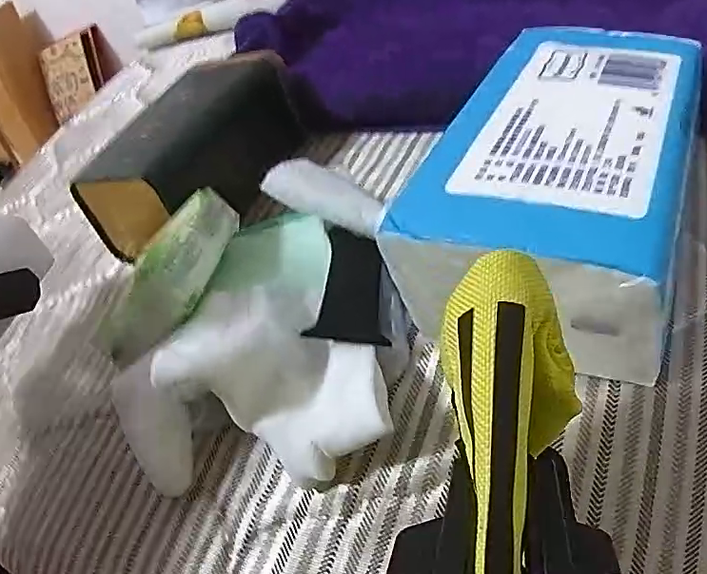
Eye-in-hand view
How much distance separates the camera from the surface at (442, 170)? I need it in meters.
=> Roughly 0.192 m
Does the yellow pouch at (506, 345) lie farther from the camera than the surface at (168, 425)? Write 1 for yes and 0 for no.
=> 0
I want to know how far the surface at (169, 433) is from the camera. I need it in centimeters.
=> Roughly 20.8 cm
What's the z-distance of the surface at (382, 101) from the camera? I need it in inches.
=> Roughly 12.6 in
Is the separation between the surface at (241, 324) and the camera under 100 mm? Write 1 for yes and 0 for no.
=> 0
